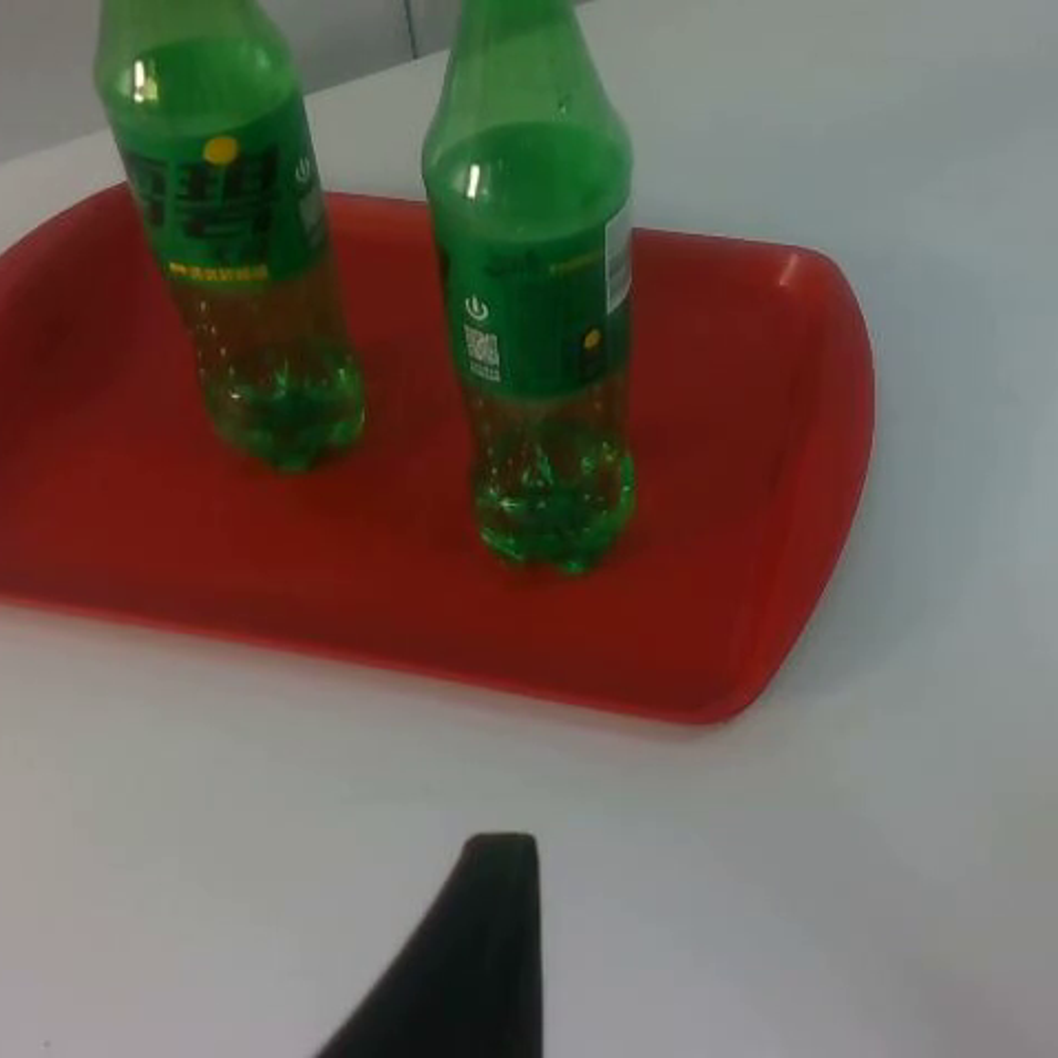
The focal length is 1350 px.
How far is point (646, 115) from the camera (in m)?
0.703
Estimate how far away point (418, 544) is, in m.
0.516
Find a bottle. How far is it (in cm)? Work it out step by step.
Position in the image: (197, 80)
Endpoints: (154, 250), (321, 194)
Apparent size = sqrt((321 - 154)^2 + (250 - 194)^2) = 176 px
Real size ≈ 6.0 cm
Distance = focal length * real size / apparent size = 1350 * 6.0 / 176 = 46.0 cm
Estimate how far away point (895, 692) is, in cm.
46.9
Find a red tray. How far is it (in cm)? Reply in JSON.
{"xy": [49, 471], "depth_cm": 54.9}
